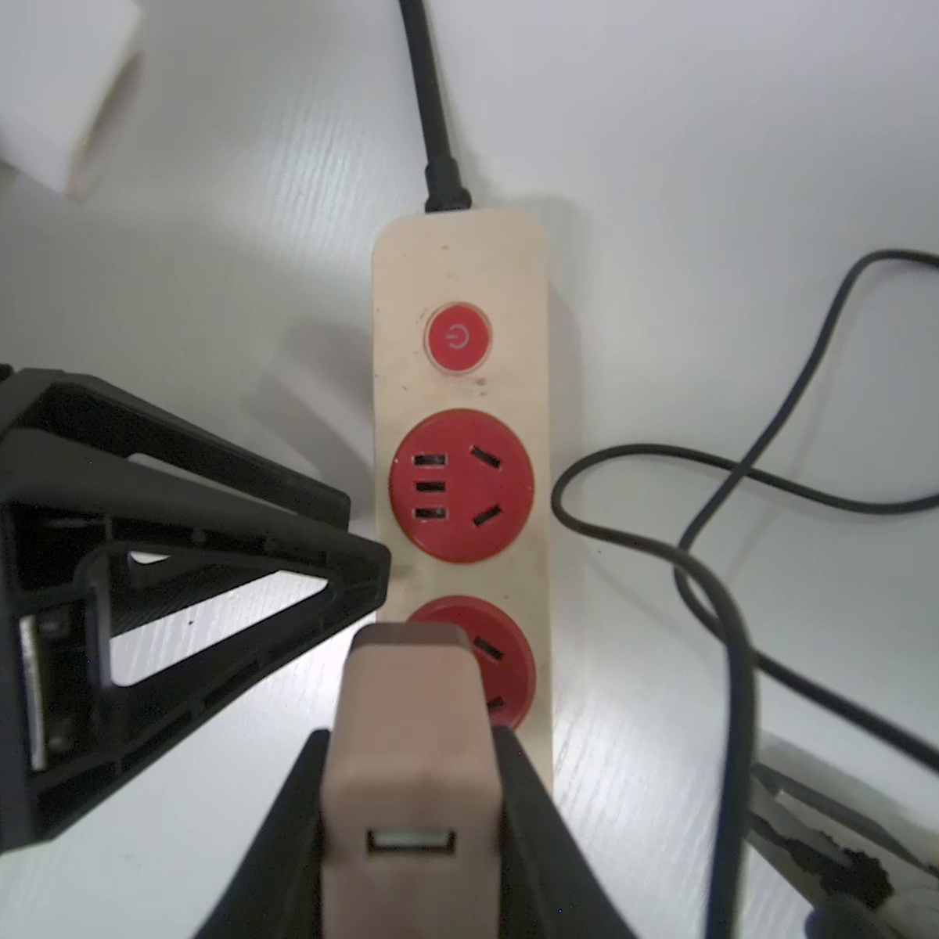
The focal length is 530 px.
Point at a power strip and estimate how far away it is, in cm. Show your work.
Pixel: (456, 265)
Edges: (376, 498), (545, 496)
Apparent size = sqrt((545 - 376)^2 + (498 - 496)^2) = 169 px
Actual size: about 4.5 cm
Distance = focal length * actual size / apparent size = 530 * 4.5 / 169 = 14.1 cm
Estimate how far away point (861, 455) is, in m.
0.15
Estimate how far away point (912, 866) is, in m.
0.13
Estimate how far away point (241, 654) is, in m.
0.12
